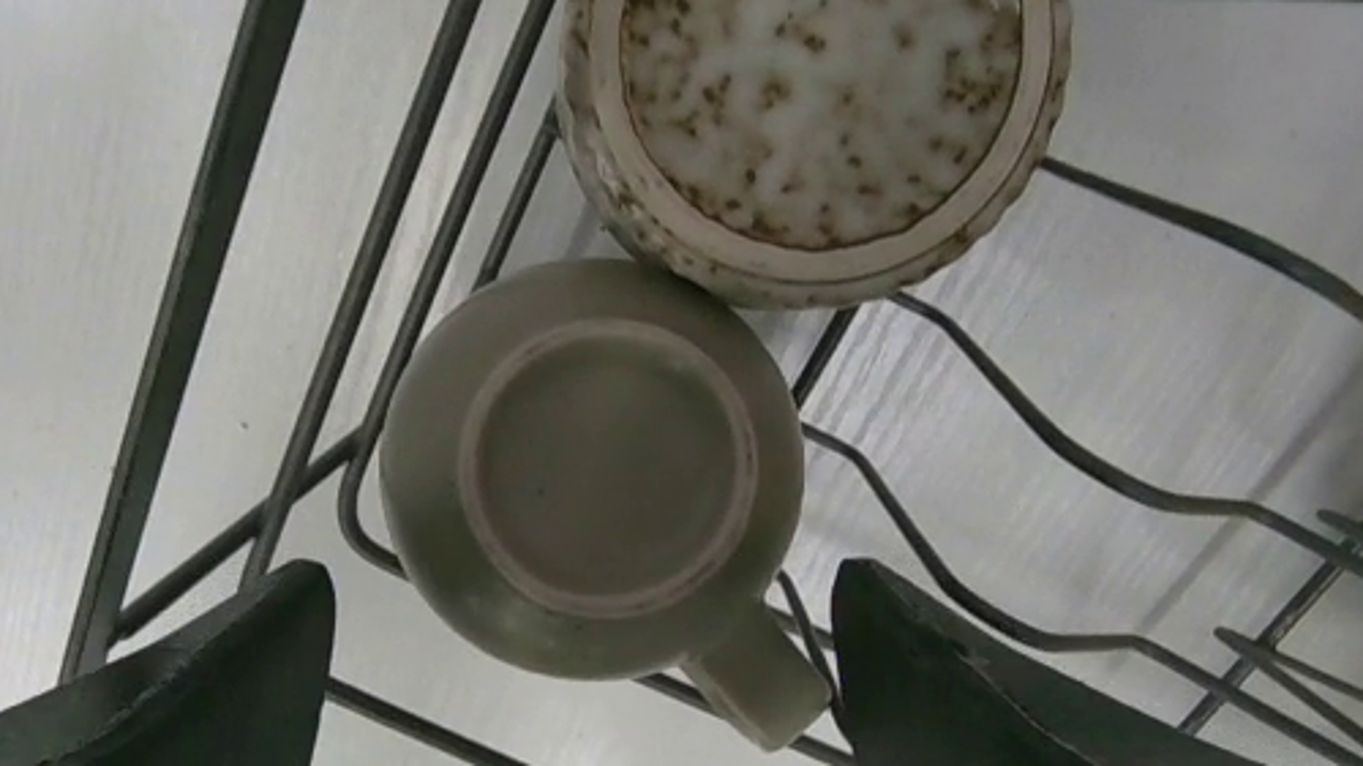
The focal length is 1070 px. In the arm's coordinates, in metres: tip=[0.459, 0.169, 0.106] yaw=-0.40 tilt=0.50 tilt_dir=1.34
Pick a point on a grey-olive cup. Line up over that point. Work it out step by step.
Grey-olive cup: pixel (584, 464)
Going straight down, the gripper lands at: (581, 576)
Error right in the picture ≈ -0.001 m
Error up in the picture ≈ 0.015 m
Picture right, in the arm's axes = (cos(yaw), sin(yaw)) = (cos(-0.40), sin(-0.40)) = (0.921, -0.389)
Picture up, in the arm's axes = (-sin(yaw), cos(yaw)) = (0.389, 0.921)
Move = error right × picture right + error up × picture up = -0.001 × (0.921, -0.389) + 0.015 × (0.389, 0.921) = (0.005, 0.014) m
New position = tip + move = (0.459, 0.169) + (0.005, 0.014) = (0.464, 0.183) m
Length of the move = √(0.005² + 0.014²) = 0.015 m
Lined up to begin with (within 0.02 m)? 0.015 < 0.02, so yes
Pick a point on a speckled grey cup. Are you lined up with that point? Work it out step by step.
Speckled grey cup: pixel (816, 31)
Going straight down, the gripper lands at: (581, 576)
Error right in the picture ≈ 0.028 m
Error up in the picture ≈ 0.072 m
Picture right, in the arm's axes = (cos(yaw), sin(yaw)) = (cos(-0.40), sin(-0.40)) = (0.921, -0.389)
Picture up, in the arm's axes = (-sin(yaw), cos(yaw)) = (0.389, 0.921)
Move = error right × picture right + error up × picture up = 0.028 × (0.921, -0.389) + 0.072 × (0.389, 0.921) = (0.054, 0.055) m
New position = tip + move = (0.459, 0.169) + (0.054, 0.055) = (0.513, 0.224) m
Length of the move = √(0.054² + 0.055²) = 0.077 m
Lined up (within 0.02 m)? 0.077 ≥ 0.02, so no
